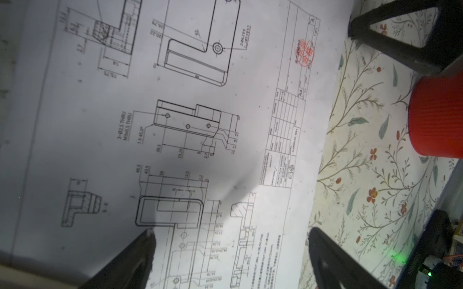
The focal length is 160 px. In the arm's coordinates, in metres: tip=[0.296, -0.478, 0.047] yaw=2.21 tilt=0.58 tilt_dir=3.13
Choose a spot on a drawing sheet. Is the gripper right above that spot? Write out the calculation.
Drawing sheet: at (167, 121)
Where the gripper would land: (216, 217)
Error right in the image ≈ -0.033 m
Error up in the image ≈ 0.064 m
Image right, in the arm's axes = (cos(yaw), sin(yaw)) = (cos(2.21), sin(2.21)) = (-0.597, 0.803)
Image up, in the arm's axes = (-sin(yaw), cos(yaw)) = (-0.803, -0.597)
Move = error right · image right + error up · image up = -0.033 · (-0.597, 0.803) + 0.064 · (-0.803, -0.597) = (-0.032, -0.065) m
New position = tip + move = (0.296, -0.478) + (-0.032, -0.065) = (0.264, -0.543) m
Distance to move = √((-0.032)² + (-0.065)²) = 0.072 m
Lined up (within 0.02 m)? 0.072 ≥ 0.02, so no
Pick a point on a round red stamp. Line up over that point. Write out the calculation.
Round red stamp: at (306, 48)
Where the gripper would land: (216, 217)
Error right in the image ≈ 0.082 m
Error up in the image ≈ 0.130 m
Image right, in the arm's axes = (cos(yaw), sin(yaw)) = (cos(2.21), sin(2.21)) = (-0.597, 0.803)
Image up, in the arm's axes = (-sin(yaw), cos(yaw)) = (-0.803, -0.597)
Move = error right · image right + error up · image up = 0.082 · (-0.597, 0.803) + 0.130 · (-0.803, -0.597) = (-0.153, -0.012) m
New position = tip + move = (0.296, -0.478) + (-0.153, -0.012) = (0.143, -0.490) m
Distance to move = √((-0.153)² + (-0.012)²) = 0.153 m
Lined up before moving (within 0.02 m)? 0.153 ≥ 0.02, so no
